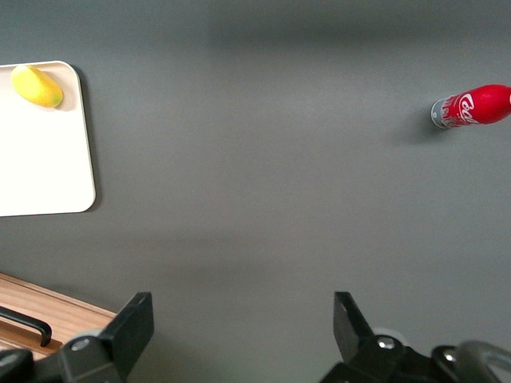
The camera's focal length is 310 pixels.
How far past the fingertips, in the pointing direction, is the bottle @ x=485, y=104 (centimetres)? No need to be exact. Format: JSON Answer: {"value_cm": 26}
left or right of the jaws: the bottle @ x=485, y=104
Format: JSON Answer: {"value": "right"}
